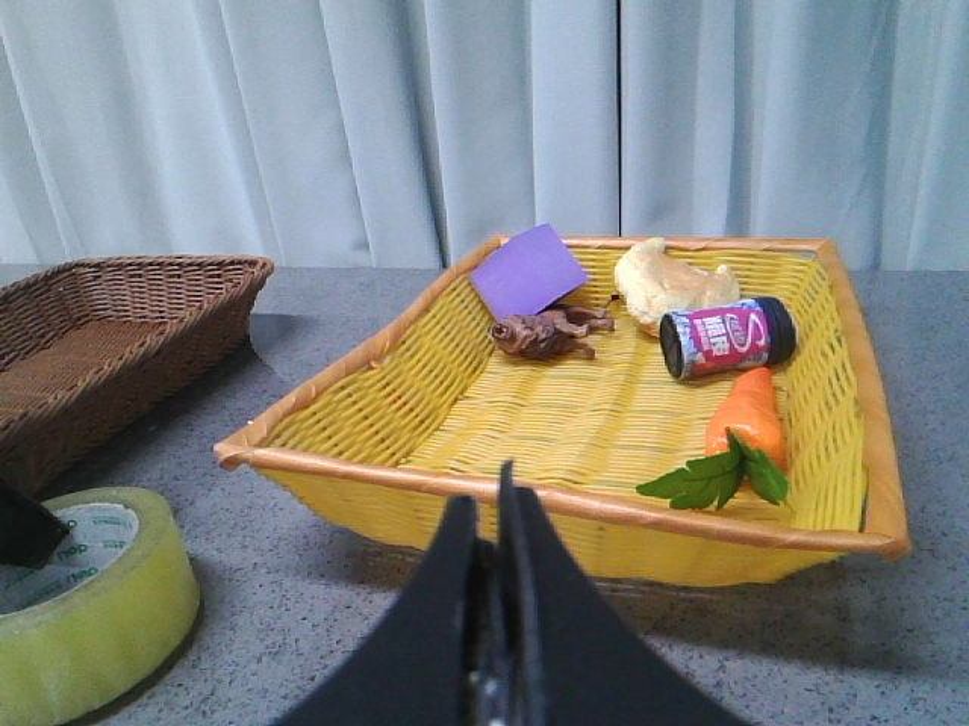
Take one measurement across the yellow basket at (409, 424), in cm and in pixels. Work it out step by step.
Physical span ≈ 30.3 cm
Edge pixels: (265, 411), (886, 411)
Span in the image = 886 - 265 = 621 px
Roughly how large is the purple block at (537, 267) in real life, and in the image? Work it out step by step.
Physical span ≈ 8.0 cm
Edge pixels: (485, 302), (567, 247)
Span in the image = sqrt((567 - 485)^2 + (302 - 247)^2) = 99 px
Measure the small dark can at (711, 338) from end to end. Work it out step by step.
Physical span ≈ 8.8 cm
Edge pixels: (663, 347), (795, 325)
Span in the image = sqrt((795 - 663)^2 + (347 - 325)^2) = 134 px
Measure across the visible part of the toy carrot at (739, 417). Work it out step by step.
Physical span ≈ 3.4 cm
Edge pixels: (712, 417), (778, 417)
Span in the image = 778 - 712 = 66 px
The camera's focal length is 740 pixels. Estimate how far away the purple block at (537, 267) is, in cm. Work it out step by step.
Distance = focal length * physical span / span in the image = 740 * 8.0 / 99 = 59.8 cm
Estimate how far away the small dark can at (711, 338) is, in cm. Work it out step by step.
Distance = focal length * physical span / span in the image = 740 * 8.8 / 134 = 48.6 cm
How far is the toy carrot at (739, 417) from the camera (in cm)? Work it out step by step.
Distance = focal length * physical span / span in the image = 740 * 3.4 / 66 = 38.1 cm
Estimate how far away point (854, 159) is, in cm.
68.1
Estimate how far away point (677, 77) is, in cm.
68.2
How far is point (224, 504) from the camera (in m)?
0.453
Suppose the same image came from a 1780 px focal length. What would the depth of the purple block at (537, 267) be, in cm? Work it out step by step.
Distance = focal length * physical span / span in the image = 1780 * 8.0 / 99 = 143.8 cm
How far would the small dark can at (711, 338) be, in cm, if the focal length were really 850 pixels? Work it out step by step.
Distance = focal length * physical span / span in the image = 850 * 8.8 / 134 = 55.8 cm
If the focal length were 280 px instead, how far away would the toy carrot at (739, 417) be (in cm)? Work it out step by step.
Distance = focal length * physical span / span in the image = 280 * 3.4 / 66 = 14.4 cm
